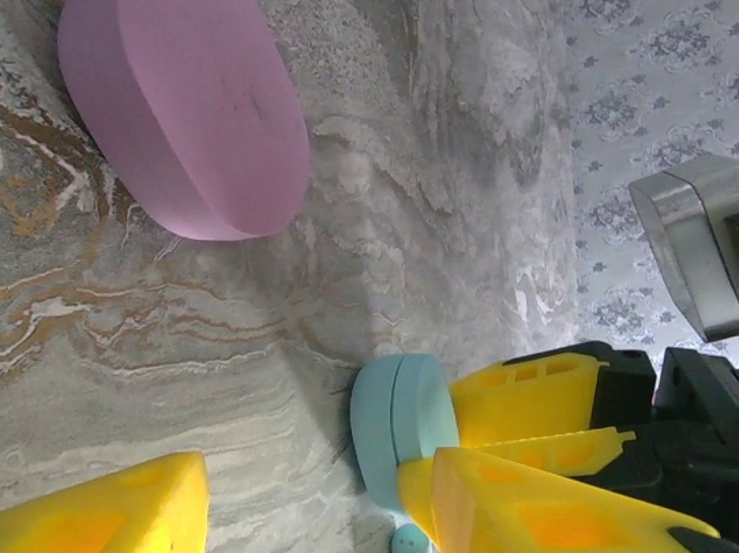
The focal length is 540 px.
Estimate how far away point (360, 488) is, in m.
0.19
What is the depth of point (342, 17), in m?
0.19
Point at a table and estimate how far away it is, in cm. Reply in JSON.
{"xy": [32, 345], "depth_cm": 9.6}
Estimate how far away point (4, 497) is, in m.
0.09
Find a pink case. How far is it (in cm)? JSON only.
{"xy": [187, 93], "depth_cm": 9.3}
